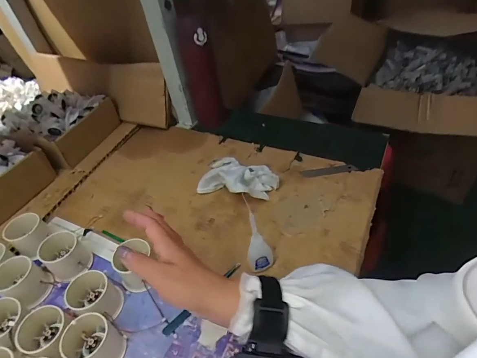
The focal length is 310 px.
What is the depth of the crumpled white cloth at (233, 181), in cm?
52.8
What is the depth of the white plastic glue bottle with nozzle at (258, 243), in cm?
38.9
